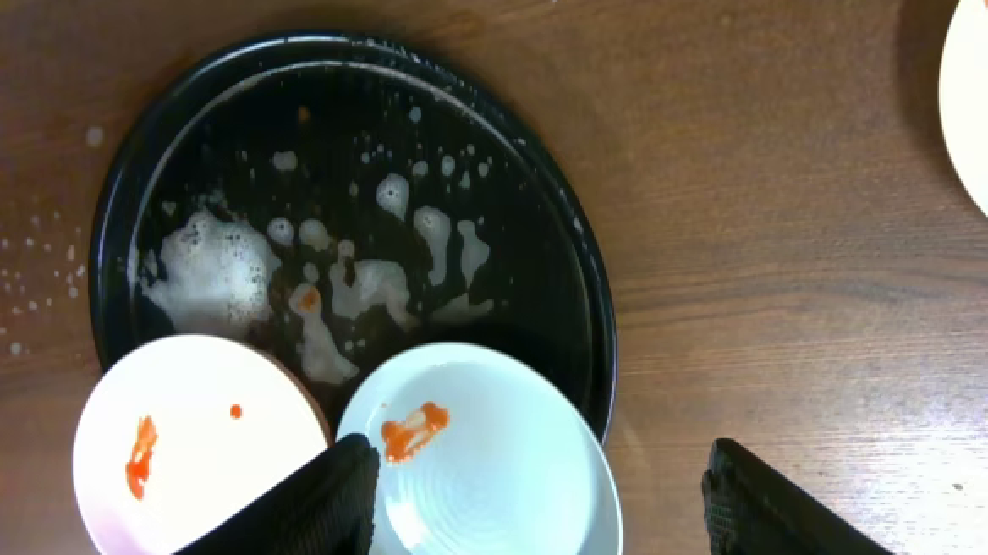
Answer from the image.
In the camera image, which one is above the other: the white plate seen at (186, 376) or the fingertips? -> The white plate seen at (186, 376).
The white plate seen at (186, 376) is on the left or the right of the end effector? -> Left.
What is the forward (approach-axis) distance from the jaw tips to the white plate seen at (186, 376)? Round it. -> Approximately 9 in.
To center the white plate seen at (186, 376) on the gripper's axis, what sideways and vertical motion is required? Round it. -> Left 9 in, then down 6 in.
